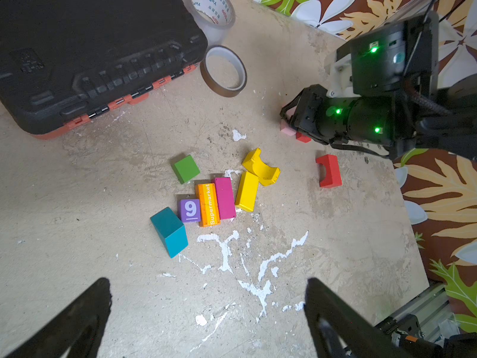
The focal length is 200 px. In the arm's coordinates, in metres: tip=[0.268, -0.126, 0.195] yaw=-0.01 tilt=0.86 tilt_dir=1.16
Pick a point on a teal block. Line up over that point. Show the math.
Teal block: pixel (168, 225)
Spot straight below the gripper: (144, 263)
Error right in the picture ≈ 0.023 m
Error up in the picture ≈ 0.043 m
Picture right, in the arm's axes = (cos(yaw), sin(yaw)) = (cos(-0.01), sin(-0.01)) = (1.000, -0.010)
Picture up, in the arm's axes = (-sin(yaw), cos(yaw)) = (0.010, 1.000)
Move = error right × picture right + error up × picture up = 0.023 × (1.000, -0.010) + 0.043 × (0.010, 1.000) = (0.023, 0.043) m
Goal = tip + move = (0.268, -0.126) + (0.023, 0.043) = (0.291, -0.083) m
Length of the move = √(0.023² + 0.043²) = 0.049 m
Already lined up (within 0.02 m)? 0.049 ≥ 0.02, so no
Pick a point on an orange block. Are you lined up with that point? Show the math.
Orange block: pixel (206, 195)
Spot straight below the gripper: (144, 263)
Error right in the picture ≈ 0.078 m
Error up in the picture ≈ 0.085 m
Picture right, in the arm's axes = (cos(yaw), sin(yaw)) = (cos(-0.01), sin(-0.01)) = (1.000, -0.010)
Picture up, in the arm's axes = (-sin(yaw), cos(yaw)) = (0.010, 1.000)
Move = error right × picture right + error up × picture up = 0.078 × (1.000, -0.010) + 0.085 × (0.010, 1.000) = (0.079, 0.084) m
Goal = tip + move = (0.268, -0.126) + (0.079, 0.084) = (0.347, -0.042) m
Length of the move = √(0.079² + 0.084²) = 0.115 m
Lined up (within 0.02 m)? 0.115 ≥ 0.02, so no
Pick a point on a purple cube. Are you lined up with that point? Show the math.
Purple cube: pixel (190, 211)
Spot straight below the gripper: (144, 263)
Error right in the picture ≈ 0.053 m
Error up in the picture ≈ 0.062 m
Picture right, in the arm's axes = (cos(yaw), sin(yaw)) = (cos(-0.01), sin(-0.01)) = (1.000, -0.010)
Picture up, in the arm's axes = (-sin(yaw), cos(yaw)) = (0.010, 1.000)
Move = error right × picture right + error up × picture up = 0.053 × (1.000, -0.010) + 0.062 × (0.010, 1.000) = (0.054, 0.061) m
Goal = tip + move = (0.268, -0.126) + (0.054, 0.061) = (0.322, -0.065) m
Length of the move = √(0.054² + 0.061²) = 0.081 m
Lined up (within 0.02 m)? 0.081 ≥ 0.02, so no
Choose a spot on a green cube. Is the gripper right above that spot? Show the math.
Green cube: pixel (186, 169)
Spot straight below the gripper: (144, 263)
Error right in the picture ≈ 0.045 m
Error up in the picture ≈ 0.118 m
Picture right, in the arm's axes = (cos(yaw), sin(yaw)) = (cos(-0.01), sin(-0.01)) = (1.000, -0.010)
Picture up, in the arm's axes = (-sin(yaw), cos(yaw)) = (0.010, 1.000)
Move = error right × picture right + error up × picture up = 0.045 × (1.000, -0.010) + 0.118 × (0.010, 1.000) = (0.046, 0.118) m
Goal = tip + move = (0.268, -0.126) + (0.046, 0.118) = (0.314, -0.008) m
Length of the move = √(0.046² + 0.118²) = 0.127 m
Lined up (within 0.02 m)? 0.127 ≥ 0.02, so no
